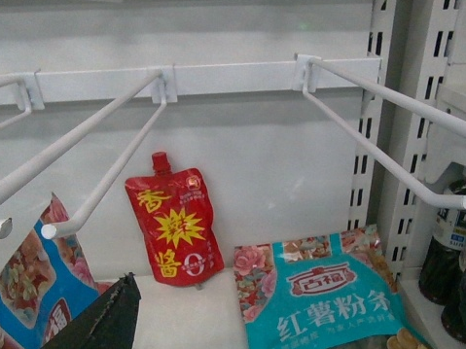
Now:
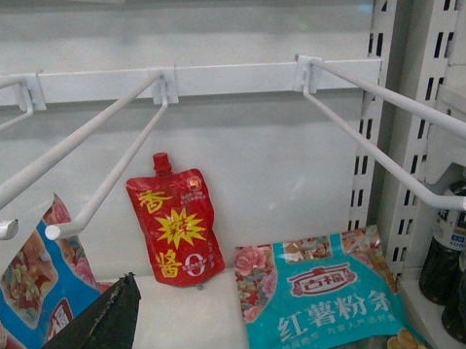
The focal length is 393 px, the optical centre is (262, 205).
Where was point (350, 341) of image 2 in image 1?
[350, 341]
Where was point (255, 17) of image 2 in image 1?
[254, 15]
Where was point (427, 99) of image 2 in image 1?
[427, 98]
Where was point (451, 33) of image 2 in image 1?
[451, 32]
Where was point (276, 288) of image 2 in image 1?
[276, 287]
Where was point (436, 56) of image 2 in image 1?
[435, 55]
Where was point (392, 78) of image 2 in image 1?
[392, 77]
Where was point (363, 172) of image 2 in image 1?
[362, 171]
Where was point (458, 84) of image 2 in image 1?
[458, 83]
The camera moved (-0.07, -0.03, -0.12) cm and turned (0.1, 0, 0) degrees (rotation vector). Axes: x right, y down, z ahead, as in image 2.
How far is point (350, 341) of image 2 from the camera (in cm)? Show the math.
Same point in image 1: (350, 341)
Lens distortion: small
Corrected for the turn = (350, 341) rotated by (-0.1, 0, 0) degrees = (350, 342)
Parallax in y = 342 - 341 = 1 px, too small to triangulate
Estimated depth ~ 37.4 cm
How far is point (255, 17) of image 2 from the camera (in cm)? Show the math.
Same point in image 1: (254, 15)
Lens distortion: small
Corrected for the turn = (254, 15) rotated by (-0.1, 0, 0) degrees = (254, 16)
Parallax in x = 254 - 255 = -1 px, too small to triangulate
Estimated depth ~ 38.9 cm
